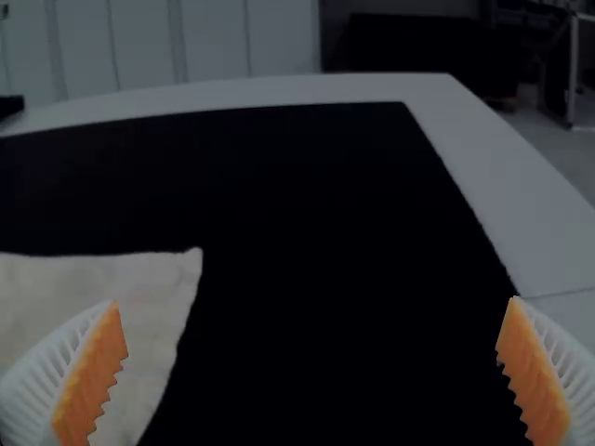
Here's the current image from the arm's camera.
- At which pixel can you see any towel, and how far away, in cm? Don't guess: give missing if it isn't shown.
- (139, 307), 40.8 centimeters
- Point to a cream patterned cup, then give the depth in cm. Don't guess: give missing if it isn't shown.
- missing
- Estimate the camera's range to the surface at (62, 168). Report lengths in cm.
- 68.1 centimeters from the camera.
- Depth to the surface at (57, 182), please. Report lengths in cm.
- Somewhere near 64.0 centimeters.
